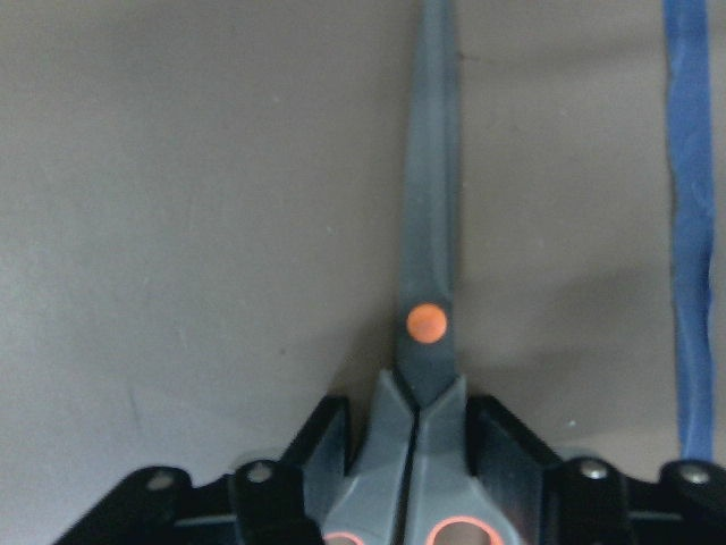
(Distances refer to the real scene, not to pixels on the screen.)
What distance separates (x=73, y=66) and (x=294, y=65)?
2.15 inches

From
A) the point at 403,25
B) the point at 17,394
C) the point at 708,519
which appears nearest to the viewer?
the point at 708,519

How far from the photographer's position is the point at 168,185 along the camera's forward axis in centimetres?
13.5

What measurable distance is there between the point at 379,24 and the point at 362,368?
3.46 inches

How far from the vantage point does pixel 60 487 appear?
0.152m

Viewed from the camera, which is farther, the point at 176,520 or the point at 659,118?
the point at 659,118

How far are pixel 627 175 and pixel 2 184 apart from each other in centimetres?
16.0

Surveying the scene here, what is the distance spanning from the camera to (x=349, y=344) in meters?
0.143

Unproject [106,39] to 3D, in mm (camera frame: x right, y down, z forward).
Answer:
(-64, -57, 127)

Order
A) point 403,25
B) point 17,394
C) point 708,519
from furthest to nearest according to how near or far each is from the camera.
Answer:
point 17,394 > point 403,25 > point 708,519

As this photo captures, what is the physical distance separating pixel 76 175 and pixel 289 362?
0.073 metres

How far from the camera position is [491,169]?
13.3 cm

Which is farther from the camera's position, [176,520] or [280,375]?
[280,375]

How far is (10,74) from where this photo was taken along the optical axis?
129 mm

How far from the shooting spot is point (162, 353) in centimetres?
14.4

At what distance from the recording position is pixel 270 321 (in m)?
0.142

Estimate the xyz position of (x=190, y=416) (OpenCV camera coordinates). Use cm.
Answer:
(-5.0, 4.1, 14.7)

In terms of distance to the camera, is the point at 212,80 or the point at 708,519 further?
the point at 212,80

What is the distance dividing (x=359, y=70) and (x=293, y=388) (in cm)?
8.5

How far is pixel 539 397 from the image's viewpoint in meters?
0.145

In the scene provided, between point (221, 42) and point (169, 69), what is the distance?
15mm

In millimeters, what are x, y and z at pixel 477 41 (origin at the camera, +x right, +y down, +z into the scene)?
(26, -55, 127)

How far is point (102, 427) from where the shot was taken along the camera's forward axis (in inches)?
5.84
